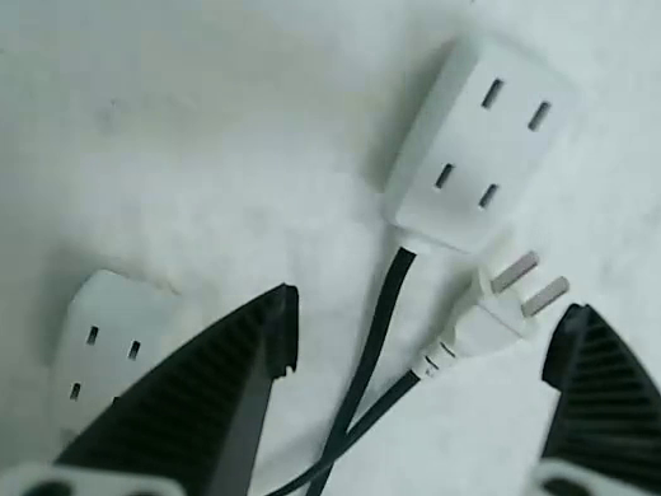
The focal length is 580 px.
How far is the surface at 631,169 from where the picture was taken?
=> 6.6 in
How far is the surface at 71,472 from where the picture was taken?
=> 3.0 in
How far is the surface at 56,277 from where the picture was taken?
=> 7.9 in
How far is the surface at 233,267 from where the picture was taken?
=> 7.6 in
How far is the surface at 387,291 from where the picture was taken?
=> 7.5 in
How far is the surface at 126,473 from where the picture was taken?
=> 3.1 in
What distance is the surface at 229,374 from the camera at?
=> 4.1 in
Please estimate how far the surface at 56,277 lies from the surface at 71,472.
=> 5.5 in
